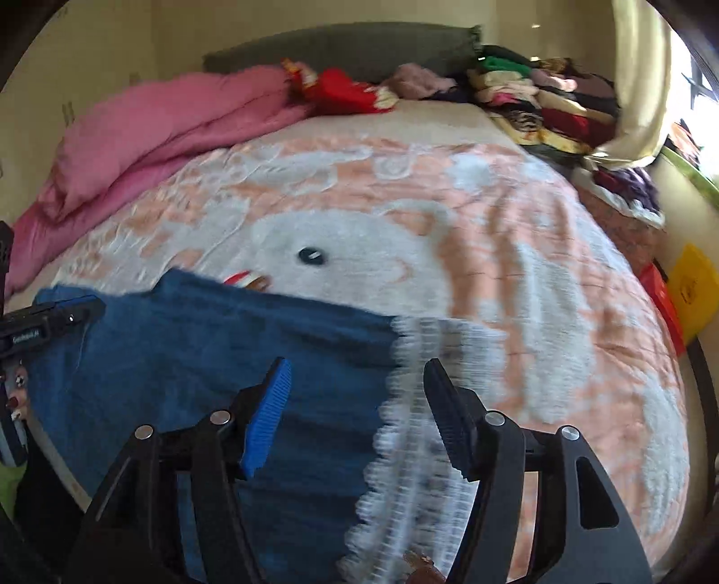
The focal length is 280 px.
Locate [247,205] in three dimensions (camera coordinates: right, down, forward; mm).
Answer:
(-151, -123, 344)

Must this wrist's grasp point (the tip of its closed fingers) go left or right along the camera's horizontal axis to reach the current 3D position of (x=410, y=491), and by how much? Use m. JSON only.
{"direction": "right", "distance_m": 0.025}

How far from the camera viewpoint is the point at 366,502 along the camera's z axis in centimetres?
10.9

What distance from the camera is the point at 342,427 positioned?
0.458 ft

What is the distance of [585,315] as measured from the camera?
182mm

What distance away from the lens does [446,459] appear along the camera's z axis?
11.7 cm

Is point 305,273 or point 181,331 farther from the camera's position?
point 305,273

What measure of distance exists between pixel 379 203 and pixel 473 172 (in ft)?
0.682

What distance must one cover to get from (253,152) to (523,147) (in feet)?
4.343

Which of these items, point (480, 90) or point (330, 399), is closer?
point (330, 399)

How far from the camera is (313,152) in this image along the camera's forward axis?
0.495 m

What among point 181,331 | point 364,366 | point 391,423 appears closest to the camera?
point 391,423

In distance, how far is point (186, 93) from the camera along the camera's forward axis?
1.542 feet

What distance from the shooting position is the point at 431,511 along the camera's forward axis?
0.099 meters

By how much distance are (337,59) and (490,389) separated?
2102 mm

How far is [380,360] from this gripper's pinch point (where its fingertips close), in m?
0.035

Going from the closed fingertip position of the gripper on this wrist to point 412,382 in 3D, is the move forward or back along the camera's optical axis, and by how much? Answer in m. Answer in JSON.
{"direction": "forward", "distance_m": 0.024}

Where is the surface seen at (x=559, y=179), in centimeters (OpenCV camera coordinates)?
(43.0, -24.4, 43.1)

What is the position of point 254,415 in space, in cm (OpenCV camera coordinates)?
(-3.1, 3.7, 7.4)

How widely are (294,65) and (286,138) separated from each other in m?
0.658

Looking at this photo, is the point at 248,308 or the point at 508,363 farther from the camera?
the point at 248,308

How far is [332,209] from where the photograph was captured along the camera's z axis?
32.4cm

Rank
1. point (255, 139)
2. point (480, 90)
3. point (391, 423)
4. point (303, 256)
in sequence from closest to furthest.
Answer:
point (391, 423), point (303, 256), point (255, 139), point (480, 90)

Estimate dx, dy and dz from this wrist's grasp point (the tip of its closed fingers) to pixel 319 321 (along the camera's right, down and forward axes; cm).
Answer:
(-2.6, -1.9, 5.1)

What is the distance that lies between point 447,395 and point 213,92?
2.936 feet

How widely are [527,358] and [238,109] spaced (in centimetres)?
98.5

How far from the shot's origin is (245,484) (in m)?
0.117
